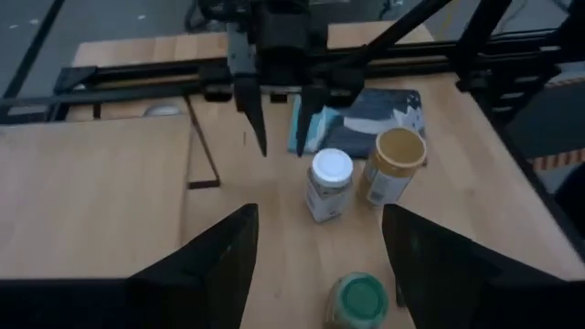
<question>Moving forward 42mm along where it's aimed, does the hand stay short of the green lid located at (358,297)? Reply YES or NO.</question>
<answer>YES</answer>
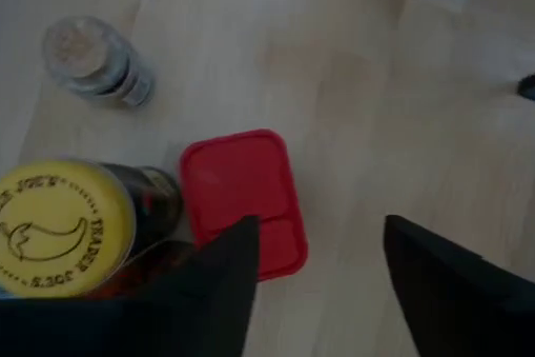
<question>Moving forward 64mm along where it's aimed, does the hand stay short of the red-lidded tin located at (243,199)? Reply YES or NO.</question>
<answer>NO</answer>
